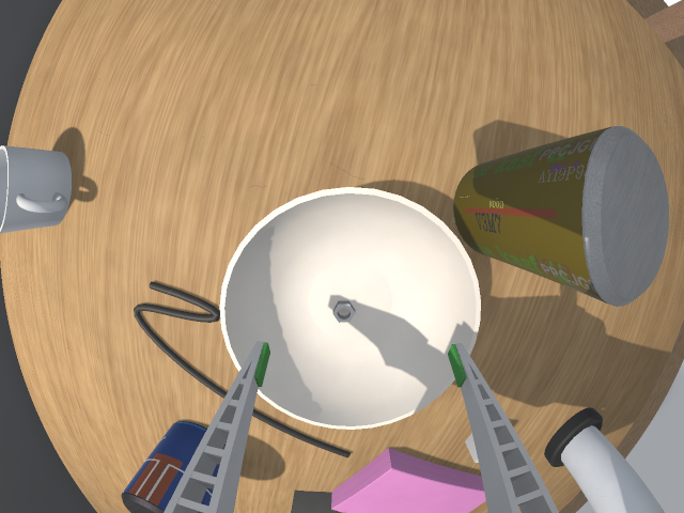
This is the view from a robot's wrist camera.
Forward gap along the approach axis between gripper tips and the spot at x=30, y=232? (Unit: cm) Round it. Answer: Roughly 8 cm ahead of the tips.
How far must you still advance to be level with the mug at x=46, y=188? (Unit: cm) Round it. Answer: 6 cm in the pointing direction.
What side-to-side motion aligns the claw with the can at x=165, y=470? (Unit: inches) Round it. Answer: It's 6 in left.
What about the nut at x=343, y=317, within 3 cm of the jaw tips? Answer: nope
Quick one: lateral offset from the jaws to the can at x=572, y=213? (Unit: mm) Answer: 63 mm right or so.
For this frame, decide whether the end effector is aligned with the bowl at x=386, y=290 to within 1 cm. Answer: nope
